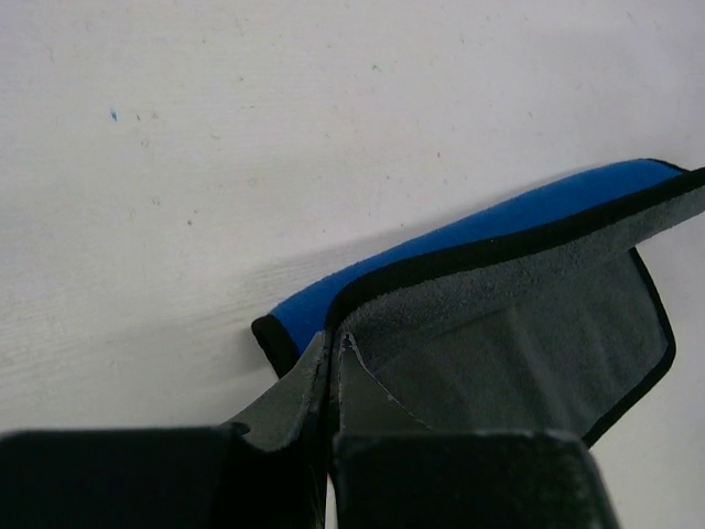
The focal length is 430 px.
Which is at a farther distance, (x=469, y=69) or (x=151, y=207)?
(x=469, y=69)

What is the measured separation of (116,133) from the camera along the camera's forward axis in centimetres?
20.7

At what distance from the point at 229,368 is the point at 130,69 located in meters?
0.16

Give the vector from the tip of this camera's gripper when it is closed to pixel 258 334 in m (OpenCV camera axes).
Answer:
(-0.039, 0.007, 0.053)

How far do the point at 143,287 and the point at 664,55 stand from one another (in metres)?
0.53

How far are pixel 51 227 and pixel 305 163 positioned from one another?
0.13m

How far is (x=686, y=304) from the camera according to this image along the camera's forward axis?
35.2 centimetres

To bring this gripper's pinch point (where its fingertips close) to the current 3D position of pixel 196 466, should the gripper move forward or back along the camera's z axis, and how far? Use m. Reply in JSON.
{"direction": "back", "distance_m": 0.117}

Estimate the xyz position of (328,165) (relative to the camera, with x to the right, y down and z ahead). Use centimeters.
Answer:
(-1.8, -5.9, 24.9)

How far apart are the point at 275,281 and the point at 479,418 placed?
0.14m

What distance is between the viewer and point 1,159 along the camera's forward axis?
186 mm

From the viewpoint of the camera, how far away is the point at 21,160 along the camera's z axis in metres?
0.19

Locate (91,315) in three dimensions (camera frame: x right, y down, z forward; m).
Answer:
(-0.117, 0.021, 0.185)

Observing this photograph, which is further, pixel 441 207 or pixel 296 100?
pixel 441 207

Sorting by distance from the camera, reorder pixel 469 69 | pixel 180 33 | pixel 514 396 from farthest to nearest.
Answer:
pixel 469 69, pixel 514 396, pixel 180 33

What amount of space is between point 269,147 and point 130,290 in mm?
104

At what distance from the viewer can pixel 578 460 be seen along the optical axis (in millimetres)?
33

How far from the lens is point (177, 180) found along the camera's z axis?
21.4 cm

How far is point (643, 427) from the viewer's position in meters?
0.30

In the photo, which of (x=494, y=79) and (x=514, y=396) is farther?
(x=494, y=79)

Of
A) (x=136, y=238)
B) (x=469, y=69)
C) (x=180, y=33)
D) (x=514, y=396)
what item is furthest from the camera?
(x=469, y=69)

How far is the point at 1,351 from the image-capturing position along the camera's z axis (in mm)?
171

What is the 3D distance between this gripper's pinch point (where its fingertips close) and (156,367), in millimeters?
95

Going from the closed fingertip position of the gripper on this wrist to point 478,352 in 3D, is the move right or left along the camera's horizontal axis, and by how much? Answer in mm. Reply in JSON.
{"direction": "right", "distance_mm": 78}

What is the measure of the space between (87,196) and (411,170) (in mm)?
178

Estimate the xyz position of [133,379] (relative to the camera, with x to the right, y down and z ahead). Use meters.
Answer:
(-0.099, 0.049, 0.186)

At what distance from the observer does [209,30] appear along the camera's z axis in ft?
0.79
